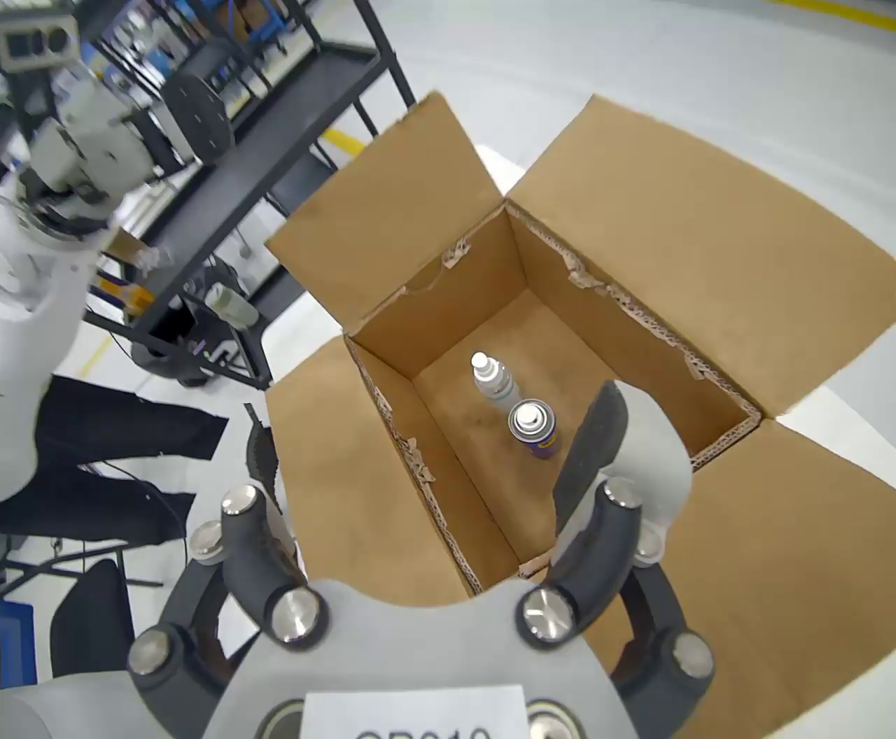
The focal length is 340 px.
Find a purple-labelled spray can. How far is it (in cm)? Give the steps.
Position in the image: (533, 422)
Opposite edges: (522, 442), (553, 411)
Span in the image = √((553 - 522)² + (442 - 411)²) = 44 px
Real span ≈ 4.1 cm
Depth = focal length · real span / span in the image = 340 · 4.1 / 44 = 31.7 cm
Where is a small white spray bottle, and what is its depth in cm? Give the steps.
Position in the image: (493, 378)
Opposite edges: (482, 393), (506, 368)
Span in the image = √((506 - 482)² + (393 - 368)²) = 35 px
Real span ≈ 3.7 cm
Depth = focal length · real span / span in the image = 340 · 3.7 / 35 = 35.9 cm
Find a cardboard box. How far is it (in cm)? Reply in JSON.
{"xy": [642, 255], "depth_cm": 26.4}
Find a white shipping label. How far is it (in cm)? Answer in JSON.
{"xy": [452, 712], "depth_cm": 4.7}
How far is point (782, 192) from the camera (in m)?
0.215
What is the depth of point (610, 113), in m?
0.301
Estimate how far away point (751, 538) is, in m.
0.160
